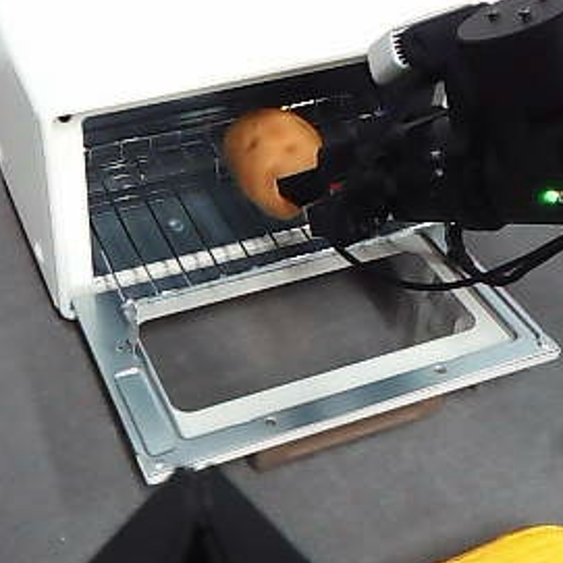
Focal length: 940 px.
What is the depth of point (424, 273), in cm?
69.2
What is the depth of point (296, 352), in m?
0.675
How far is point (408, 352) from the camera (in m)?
0.619
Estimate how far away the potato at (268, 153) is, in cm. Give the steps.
Actual size ≈ 7.0 cm
Opposite edges: (252, 202), (284, 108)
Apparent size = √((284 − 252)² + (202 − 108)²) = 99 px
Depth = focal length × actual size ÷ apparent size = 940 × 7.0 ÷ 99 = 66.5 cm
